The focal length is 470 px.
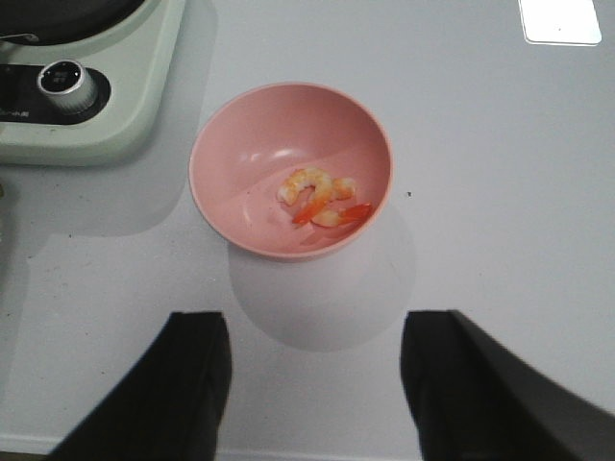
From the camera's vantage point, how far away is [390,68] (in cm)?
42.2

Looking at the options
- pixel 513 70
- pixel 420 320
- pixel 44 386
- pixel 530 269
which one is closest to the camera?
pixel 420 320

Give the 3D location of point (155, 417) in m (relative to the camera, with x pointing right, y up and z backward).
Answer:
(-0.027, -0.036, -0.087)

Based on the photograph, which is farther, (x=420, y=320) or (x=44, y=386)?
(x=44, y=386)

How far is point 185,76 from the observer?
1.379 ft

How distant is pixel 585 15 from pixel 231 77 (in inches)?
13.15

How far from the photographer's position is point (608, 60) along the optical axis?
16.54 inches

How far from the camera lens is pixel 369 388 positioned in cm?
30.7

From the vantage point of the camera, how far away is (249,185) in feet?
1.163

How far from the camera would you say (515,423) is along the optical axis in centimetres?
7.6

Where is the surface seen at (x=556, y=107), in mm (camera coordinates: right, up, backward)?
(211, 94, -400)

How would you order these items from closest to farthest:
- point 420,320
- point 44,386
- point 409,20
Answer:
1. point 420,320
2. point 44,386
3. point 409,20

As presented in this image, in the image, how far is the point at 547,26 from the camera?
0.439m

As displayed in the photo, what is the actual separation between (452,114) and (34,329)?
0.357 meters

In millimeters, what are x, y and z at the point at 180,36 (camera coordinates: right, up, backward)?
(-115, 169, -440)

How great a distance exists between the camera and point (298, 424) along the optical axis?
11.76 inches

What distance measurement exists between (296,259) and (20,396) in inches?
7.87

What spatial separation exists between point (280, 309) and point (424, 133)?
7.38 inches

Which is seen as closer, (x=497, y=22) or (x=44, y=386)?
(x=44, y=386)

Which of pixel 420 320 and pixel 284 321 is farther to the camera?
pixel 284 321

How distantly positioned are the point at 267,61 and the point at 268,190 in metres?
0.140

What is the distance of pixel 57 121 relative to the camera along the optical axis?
328 mm

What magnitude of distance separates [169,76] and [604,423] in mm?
417
